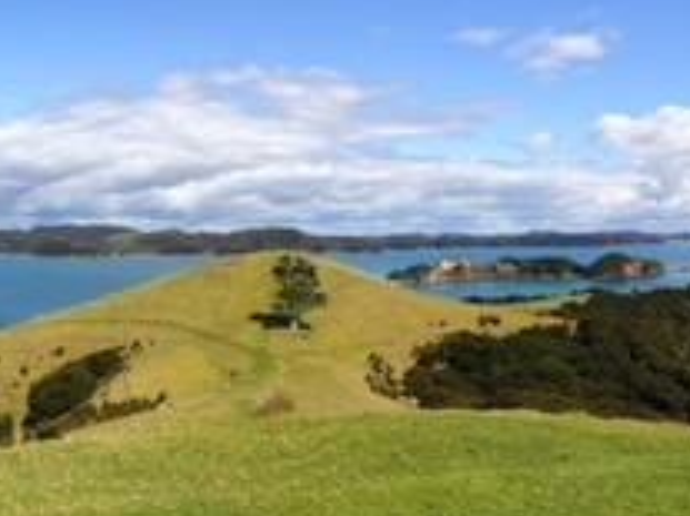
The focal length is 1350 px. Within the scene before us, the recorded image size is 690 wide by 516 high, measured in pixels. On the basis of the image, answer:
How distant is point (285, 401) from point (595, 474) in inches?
630

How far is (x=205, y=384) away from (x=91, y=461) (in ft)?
165

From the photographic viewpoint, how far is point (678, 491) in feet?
64.5

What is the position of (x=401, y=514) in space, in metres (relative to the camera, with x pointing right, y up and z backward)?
(0.77, -3.44, -18.25)

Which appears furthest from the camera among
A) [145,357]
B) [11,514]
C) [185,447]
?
[145,357]

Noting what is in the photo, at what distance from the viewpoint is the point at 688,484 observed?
2005 cm

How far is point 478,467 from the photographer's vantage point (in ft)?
71.3

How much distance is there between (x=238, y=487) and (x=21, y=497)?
3120 millimetres

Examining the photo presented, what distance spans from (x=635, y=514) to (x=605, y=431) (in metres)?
8.07

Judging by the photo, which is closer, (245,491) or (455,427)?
(245,491)

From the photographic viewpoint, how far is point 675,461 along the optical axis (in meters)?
21.9

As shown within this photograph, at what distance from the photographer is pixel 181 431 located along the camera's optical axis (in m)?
25.0

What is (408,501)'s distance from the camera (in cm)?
1878

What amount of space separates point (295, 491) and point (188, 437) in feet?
16.2

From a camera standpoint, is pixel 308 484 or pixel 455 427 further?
pixel 455 427

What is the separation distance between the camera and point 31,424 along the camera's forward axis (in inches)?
2619

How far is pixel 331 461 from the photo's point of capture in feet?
73.2

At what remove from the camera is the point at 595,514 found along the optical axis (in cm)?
1857

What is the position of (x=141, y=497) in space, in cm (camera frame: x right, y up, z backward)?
(-289, -342, -1947)

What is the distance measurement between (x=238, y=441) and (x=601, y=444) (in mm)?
6541

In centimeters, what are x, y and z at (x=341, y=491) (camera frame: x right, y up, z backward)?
(-4, -330, -1923)

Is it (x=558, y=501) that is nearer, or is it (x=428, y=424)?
(x=558, y=501)

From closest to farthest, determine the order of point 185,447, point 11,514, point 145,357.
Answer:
point 11,514, point 185,447, point 145,357
